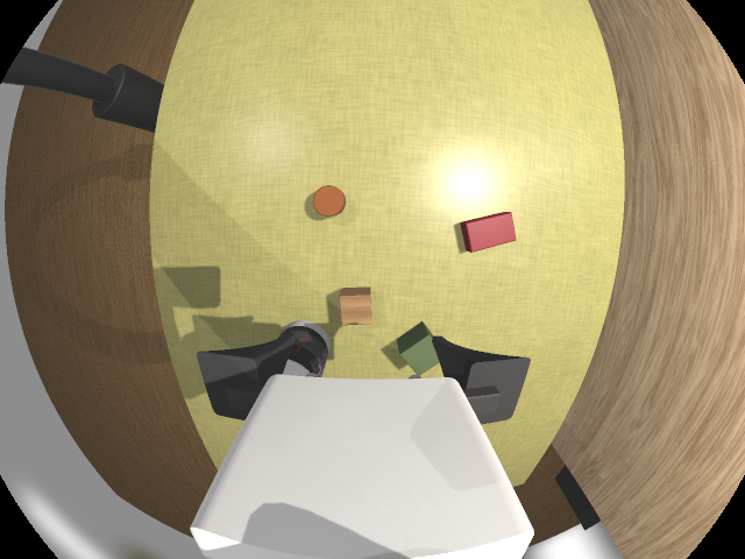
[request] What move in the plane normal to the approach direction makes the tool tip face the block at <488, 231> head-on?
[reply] The offset is 0.117 m to the right and 0.058 m up.
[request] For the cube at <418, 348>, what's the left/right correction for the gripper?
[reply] About 0.050 m to the right, I think.
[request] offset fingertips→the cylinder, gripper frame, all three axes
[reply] The move is 0.031 m to the left, 0.083 m up and 0.094 m forward.
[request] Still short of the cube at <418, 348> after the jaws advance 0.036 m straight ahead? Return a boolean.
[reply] True
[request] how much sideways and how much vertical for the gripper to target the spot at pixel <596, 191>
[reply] 0.292 m to the right and 0.122 m up to line up with the spot at pixel <596, 191>.
